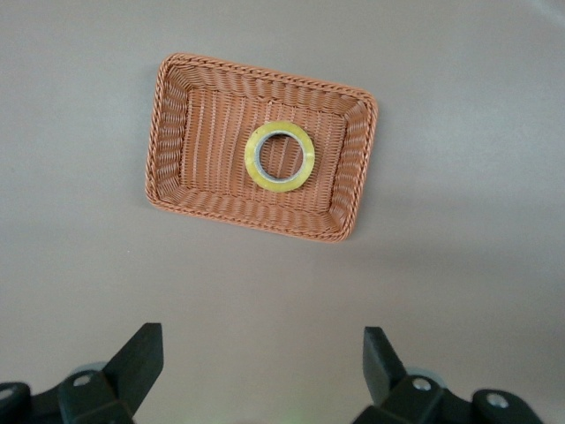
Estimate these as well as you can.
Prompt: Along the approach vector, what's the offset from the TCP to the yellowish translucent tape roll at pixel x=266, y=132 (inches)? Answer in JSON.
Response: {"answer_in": 15.3}

